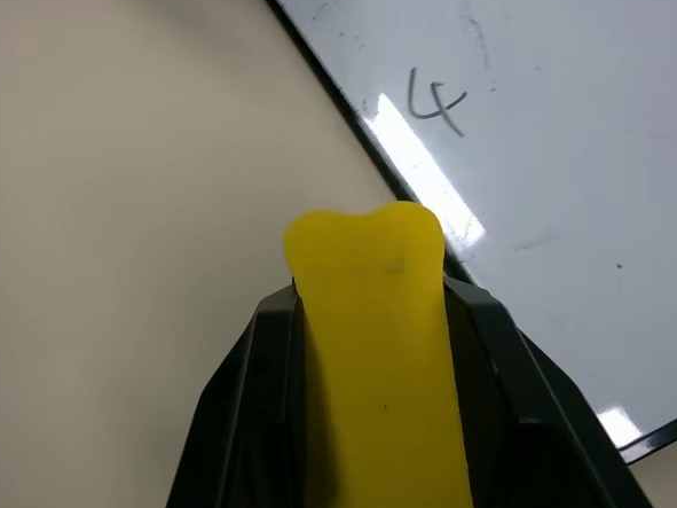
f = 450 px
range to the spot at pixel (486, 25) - 0.195 m
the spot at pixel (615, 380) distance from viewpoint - 0.155 m
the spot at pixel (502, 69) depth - 0.189 m
